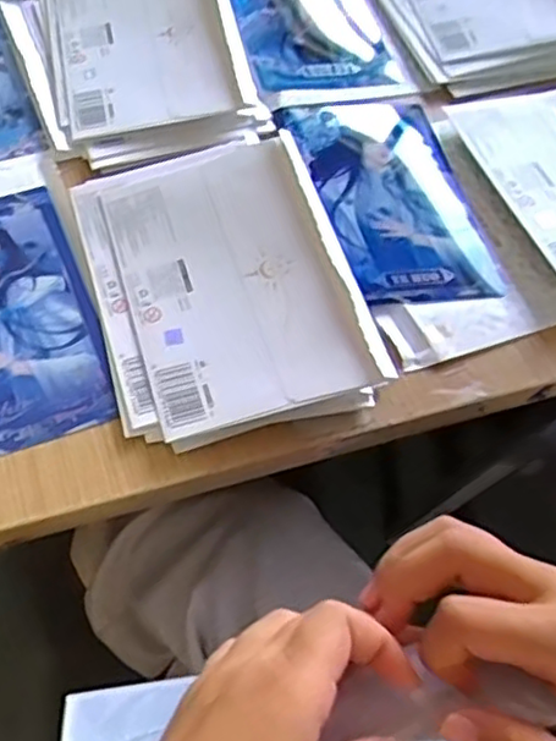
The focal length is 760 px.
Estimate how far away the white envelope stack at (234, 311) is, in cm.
43.8
